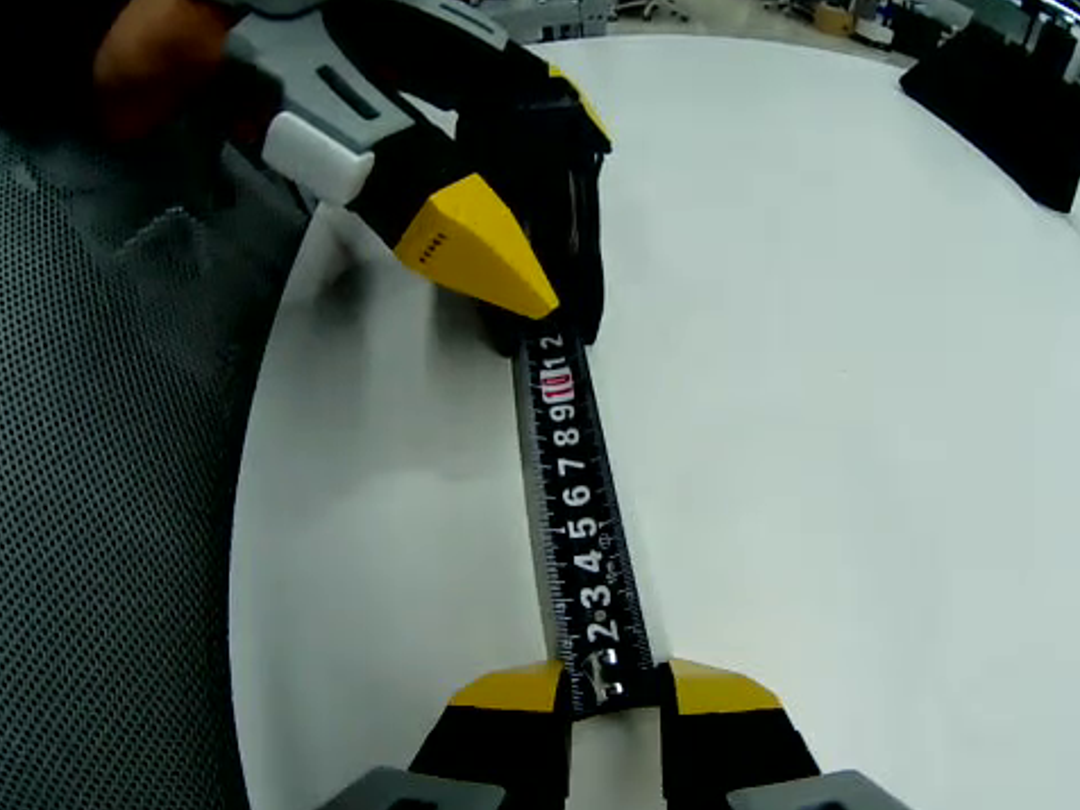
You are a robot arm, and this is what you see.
- Check whether the width of the black tape measure @ column 579, row 550 is under 0.01 m. Answer yes or no.
= No.
- Estimate the distance between the camera and the black tape measure @ column 579, row 550. Report lengths in metres. No need to be exact.
= 0.13
